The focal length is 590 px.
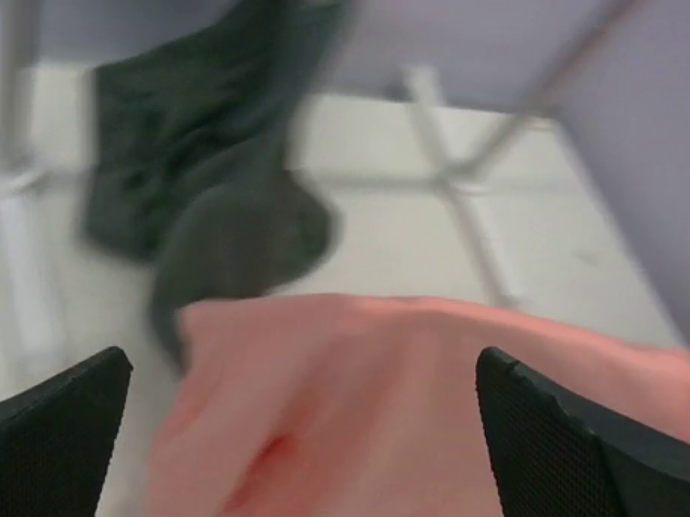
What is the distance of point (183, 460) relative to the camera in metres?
0.325

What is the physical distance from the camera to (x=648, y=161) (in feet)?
2.835

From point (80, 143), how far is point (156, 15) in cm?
17.7

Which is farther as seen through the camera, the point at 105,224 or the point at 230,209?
the point at 105,224

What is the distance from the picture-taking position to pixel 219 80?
1.780 ft

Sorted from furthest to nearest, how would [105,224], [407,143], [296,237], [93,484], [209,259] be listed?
1. [407,143]
2. [296,237]
3. [105,224]
4. [209,259]
5. [93,484]

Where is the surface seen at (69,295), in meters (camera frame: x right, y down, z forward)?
(-0.217, 0.029, 0.451)

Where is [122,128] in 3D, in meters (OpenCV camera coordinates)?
(-0.202, -0.118, 0.528)

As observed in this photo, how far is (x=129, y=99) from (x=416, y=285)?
0.338 meters

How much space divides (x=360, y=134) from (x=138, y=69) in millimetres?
268

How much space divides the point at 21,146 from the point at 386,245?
1.179ft

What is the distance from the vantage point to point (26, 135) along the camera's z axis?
0.512 m

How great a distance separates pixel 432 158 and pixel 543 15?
0.307 m

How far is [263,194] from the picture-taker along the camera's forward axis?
30.3 cm

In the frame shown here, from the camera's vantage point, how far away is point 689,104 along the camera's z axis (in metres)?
0.818

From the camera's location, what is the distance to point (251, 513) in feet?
1.199

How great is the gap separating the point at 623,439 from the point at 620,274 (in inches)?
31.60

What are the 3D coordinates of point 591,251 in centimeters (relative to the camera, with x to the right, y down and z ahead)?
(33.8, -1.0, 81.1)

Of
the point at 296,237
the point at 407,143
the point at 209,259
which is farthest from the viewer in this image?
the point at 407,143

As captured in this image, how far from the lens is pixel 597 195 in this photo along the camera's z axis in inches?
36.51

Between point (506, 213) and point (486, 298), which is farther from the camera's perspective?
point (506, 213)

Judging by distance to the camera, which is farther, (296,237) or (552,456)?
(296,237)

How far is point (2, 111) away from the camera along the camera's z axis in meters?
0.405
